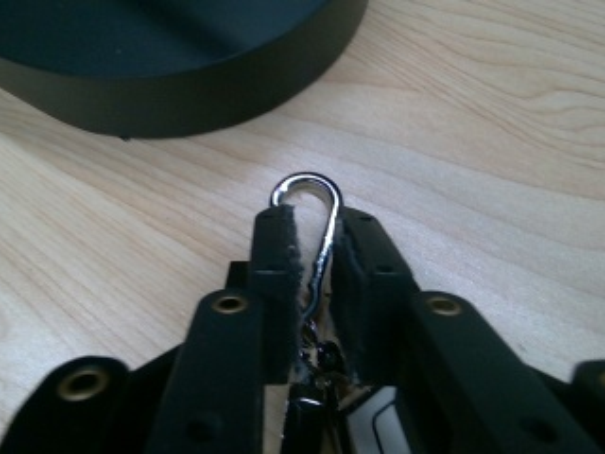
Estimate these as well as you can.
Distance from camera: which is greater, pixel (360, 424) or the silver metal clip @ (318, 190)?

The silver metal clip @ (318, 190).

So how much further back is pixel (210, 244) than pixel (229, 284), then (centimetres)?

3.1 centimeters.

Depth to the tray @ (163, 89), please. [centimetres]

10.8 centimeters.

How far is pixel (594, 101) from me, looking through this camera (centimetres)?

14.1 centimeters.

What's the range from the camera to pixel (348, 169) (centimetres)?

13.0 centimeters.

